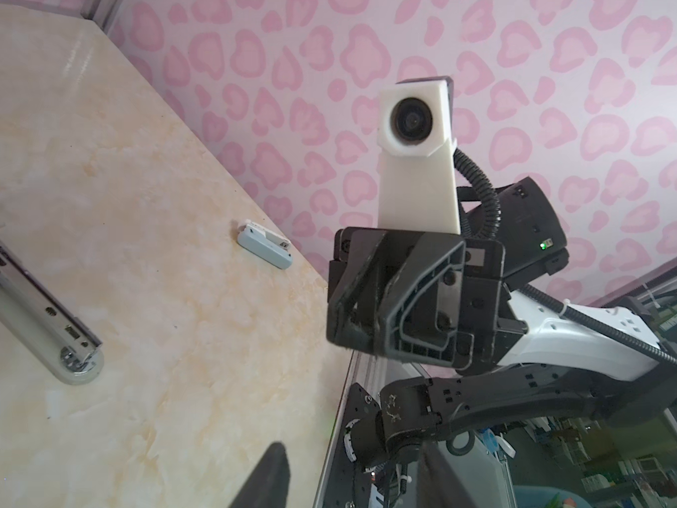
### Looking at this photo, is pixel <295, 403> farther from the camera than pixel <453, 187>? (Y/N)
Y

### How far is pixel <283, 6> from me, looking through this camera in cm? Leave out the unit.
59.1

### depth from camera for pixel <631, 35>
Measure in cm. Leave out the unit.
49.4

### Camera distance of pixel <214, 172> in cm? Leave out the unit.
62.6

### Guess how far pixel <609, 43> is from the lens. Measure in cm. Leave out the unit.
50.4

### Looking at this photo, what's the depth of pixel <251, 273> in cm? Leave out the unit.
54.9

